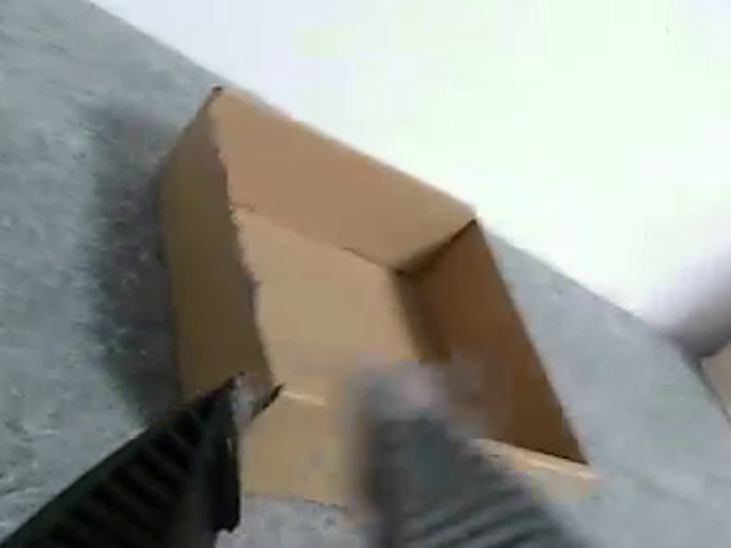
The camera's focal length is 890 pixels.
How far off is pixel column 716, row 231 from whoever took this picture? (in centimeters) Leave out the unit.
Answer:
58.3
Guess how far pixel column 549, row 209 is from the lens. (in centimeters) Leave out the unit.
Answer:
55.7
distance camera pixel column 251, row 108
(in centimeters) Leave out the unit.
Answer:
36.6
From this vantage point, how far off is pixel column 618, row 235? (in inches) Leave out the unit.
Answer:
22.7
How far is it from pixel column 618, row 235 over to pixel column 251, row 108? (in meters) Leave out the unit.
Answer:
0.298
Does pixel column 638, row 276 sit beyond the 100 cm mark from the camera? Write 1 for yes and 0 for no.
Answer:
0
